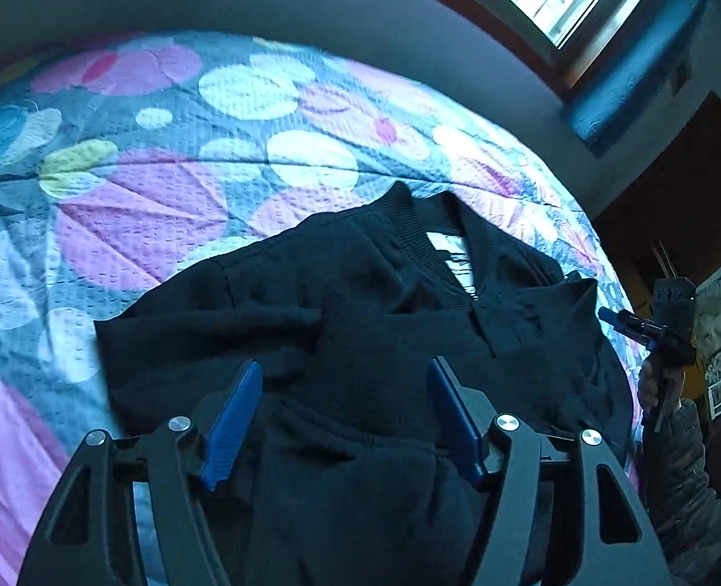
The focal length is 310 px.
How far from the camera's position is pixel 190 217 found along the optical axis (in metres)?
0.180

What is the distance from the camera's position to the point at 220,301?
0.513 ft

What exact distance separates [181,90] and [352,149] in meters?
0.194

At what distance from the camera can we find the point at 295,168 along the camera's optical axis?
0.245 metres

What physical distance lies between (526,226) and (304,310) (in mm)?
394

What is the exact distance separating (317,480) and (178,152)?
244 mm

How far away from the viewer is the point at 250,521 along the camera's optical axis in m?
0.101

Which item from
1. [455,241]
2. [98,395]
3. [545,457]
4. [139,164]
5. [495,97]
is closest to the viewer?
[545,457]

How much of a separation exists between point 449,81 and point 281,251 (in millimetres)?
772

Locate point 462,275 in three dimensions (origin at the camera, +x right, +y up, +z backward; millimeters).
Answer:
(95, 16, -277)

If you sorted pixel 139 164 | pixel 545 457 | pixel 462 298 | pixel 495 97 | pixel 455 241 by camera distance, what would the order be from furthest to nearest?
1. pixel 495 97
2. pixel 455 241
3. pixel 462 298
4. pixel 139 164
5. pixel 545 457

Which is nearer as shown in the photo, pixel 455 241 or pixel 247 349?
pixel 247 349

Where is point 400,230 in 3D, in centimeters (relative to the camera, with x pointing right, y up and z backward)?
(3.3, 5.1, -24.7)

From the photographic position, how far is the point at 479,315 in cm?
24.0

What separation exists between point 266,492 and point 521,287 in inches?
12.11

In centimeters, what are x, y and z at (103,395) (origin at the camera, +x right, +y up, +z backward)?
(-12.7, -5.3, -10.7)

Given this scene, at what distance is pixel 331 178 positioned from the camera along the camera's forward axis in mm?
262

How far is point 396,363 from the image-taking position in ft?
0.567

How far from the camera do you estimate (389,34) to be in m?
0.501

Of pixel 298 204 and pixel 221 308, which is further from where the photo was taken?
pixel 298 204

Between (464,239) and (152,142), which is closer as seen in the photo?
(152,142)

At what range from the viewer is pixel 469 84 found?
0.682 meters

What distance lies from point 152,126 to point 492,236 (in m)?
0.361
